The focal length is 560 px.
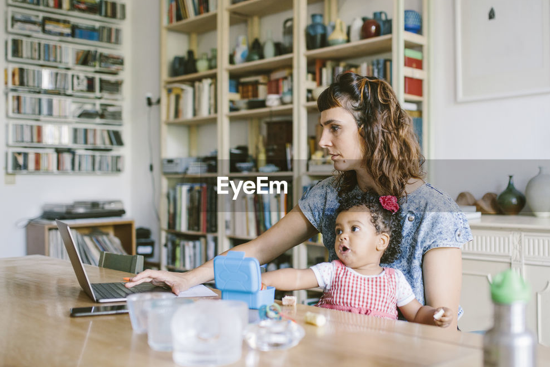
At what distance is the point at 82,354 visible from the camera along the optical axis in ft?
3.21

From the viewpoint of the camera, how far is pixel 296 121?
358 cm

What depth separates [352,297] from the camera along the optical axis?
1.48 m

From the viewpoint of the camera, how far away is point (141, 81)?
5.18m

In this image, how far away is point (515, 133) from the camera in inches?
115

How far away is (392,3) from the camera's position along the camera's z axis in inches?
132

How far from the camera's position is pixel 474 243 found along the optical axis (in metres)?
2.60

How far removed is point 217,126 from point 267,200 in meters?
1.05

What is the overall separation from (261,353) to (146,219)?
4.40 meters

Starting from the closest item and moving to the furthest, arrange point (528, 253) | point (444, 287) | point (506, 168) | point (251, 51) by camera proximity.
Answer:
point (444, 287), point (528, 253), point (506, 168), point (251, 51)

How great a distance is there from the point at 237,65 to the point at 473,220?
6.96 ft

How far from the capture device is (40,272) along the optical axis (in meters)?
2.01

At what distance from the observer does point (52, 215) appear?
4.56m

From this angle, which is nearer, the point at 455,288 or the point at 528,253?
the point at 455,288

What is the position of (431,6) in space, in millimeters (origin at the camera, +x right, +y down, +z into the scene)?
(915, -1037, 3225)

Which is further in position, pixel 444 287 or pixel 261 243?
pixel 261 243

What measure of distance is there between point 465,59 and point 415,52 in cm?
29

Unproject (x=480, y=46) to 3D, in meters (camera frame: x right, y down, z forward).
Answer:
(1.16, -0.77, 3.08)

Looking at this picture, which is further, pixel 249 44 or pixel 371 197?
pixel 249 44

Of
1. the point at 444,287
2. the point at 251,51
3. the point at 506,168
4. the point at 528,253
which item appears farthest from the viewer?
the point at 251,51

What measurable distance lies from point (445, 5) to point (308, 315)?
2.64m

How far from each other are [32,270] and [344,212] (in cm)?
121

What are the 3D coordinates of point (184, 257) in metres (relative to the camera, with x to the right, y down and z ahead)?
(-0.72, 0.59, 4.54)
